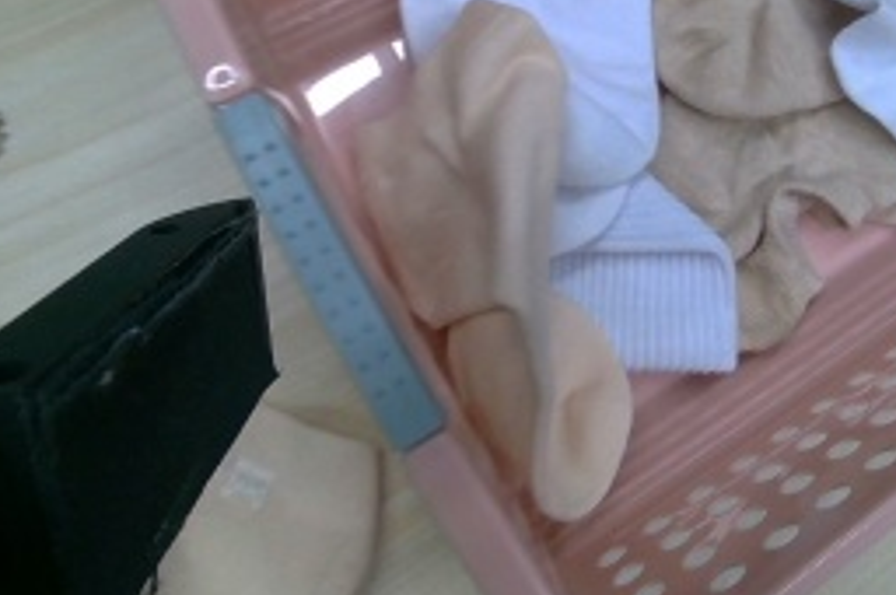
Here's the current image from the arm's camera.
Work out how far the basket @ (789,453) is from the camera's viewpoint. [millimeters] Looks like 207 millimeters.
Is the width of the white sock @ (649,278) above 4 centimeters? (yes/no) yes
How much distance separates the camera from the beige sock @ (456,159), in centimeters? Close to 20.5 centimeters.
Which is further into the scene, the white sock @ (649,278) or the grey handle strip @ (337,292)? The white sock, by depth.
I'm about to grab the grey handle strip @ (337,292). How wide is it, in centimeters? Probably around 1.1 centimeters.
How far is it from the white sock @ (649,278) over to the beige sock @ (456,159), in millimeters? I'd say 70 millimeters.
